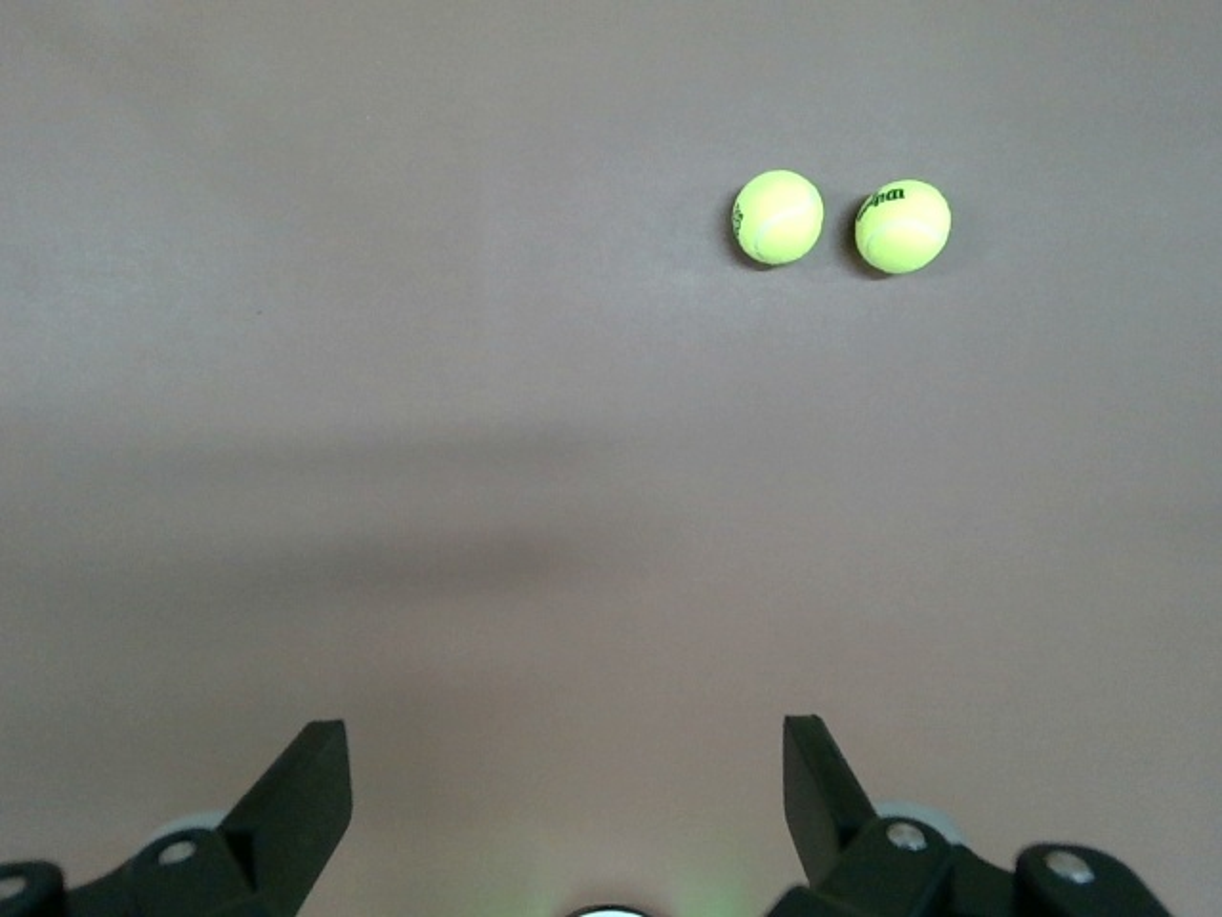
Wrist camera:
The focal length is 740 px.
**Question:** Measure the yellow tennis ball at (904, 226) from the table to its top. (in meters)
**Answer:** Its top is 0.061m up.

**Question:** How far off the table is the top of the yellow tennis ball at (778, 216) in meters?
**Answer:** Its top is 0.062m up.

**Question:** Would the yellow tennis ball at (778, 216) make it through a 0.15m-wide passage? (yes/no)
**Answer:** Yes

